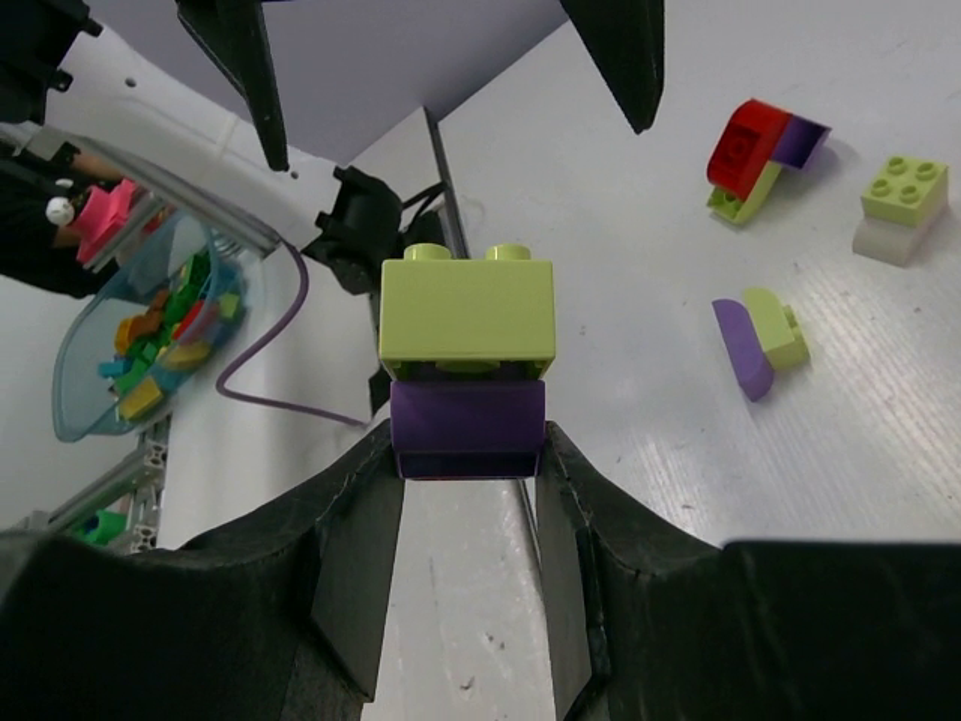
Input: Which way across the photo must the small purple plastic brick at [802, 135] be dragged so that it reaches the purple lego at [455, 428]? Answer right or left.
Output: left
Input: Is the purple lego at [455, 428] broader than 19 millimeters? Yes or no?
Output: yes
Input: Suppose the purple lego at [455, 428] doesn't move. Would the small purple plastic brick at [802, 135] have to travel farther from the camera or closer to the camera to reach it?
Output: closer
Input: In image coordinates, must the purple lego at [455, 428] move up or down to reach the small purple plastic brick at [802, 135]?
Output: up
